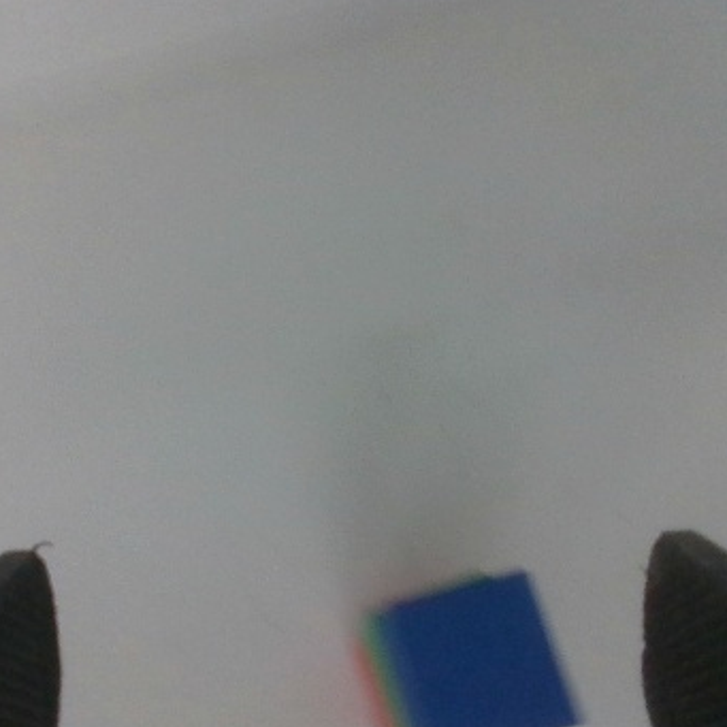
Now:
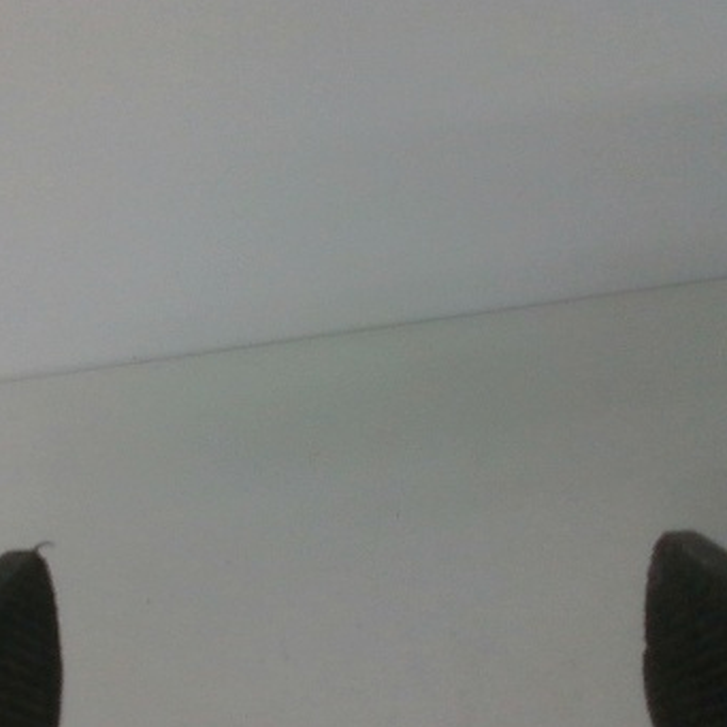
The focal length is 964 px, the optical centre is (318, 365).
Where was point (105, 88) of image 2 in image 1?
out of view
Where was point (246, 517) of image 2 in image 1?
out of view
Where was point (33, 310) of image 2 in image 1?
out of view
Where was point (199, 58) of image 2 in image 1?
out of view
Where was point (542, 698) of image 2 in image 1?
[143, 695]
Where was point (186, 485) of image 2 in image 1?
out of view
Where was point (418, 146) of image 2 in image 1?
out of view
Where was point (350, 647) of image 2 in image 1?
out of view
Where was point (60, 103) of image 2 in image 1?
out of view
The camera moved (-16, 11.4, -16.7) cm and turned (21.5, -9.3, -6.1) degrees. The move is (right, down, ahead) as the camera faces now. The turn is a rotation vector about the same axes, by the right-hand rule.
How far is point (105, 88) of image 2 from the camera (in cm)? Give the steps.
In image 1: out of view, so can't triangulate
Depth by eye ~ 56.1 cm
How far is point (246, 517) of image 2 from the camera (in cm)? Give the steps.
In image 1: out of view, so can't triangulate
Depth by eye ~ 62.5 cm
